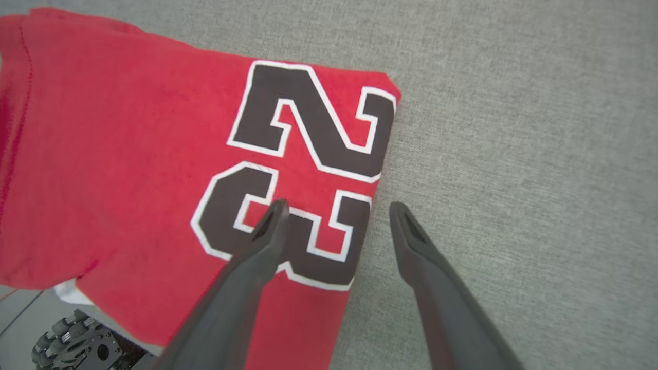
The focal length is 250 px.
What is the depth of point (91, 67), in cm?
13.8
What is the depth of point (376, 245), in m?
0.12
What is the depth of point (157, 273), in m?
0.12
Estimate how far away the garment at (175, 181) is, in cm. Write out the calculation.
Physical size ≈ 15.1 cm
Endpoints: (144, 340), (201, 50)
Apparent size = √((201 − 144)² + (340 − 50)²) = 296 px
Distance from the camera = focal length × physical size ÷ apparent size = 250 × 15.1 ÷ 296 = 12.8 cm
